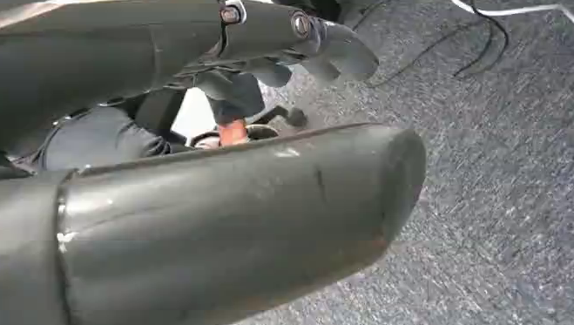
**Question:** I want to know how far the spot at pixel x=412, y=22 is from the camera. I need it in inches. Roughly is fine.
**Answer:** I'd estimate 36 in.

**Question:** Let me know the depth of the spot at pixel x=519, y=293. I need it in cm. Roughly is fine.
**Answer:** About 51 cm.

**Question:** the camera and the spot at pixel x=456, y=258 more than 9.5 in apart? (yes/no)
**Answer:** Yes.

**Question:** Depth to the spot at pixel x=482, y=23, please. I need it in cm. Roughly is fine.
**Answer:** 77 cm.

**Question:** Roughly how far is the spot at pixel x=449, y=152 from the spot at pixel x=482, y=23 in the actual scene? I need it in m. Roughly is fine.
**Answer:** Best guess: 0.30 m.

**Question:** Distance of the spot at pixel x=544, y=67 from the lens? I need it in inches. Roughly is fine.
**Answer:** Roughly 25 in.

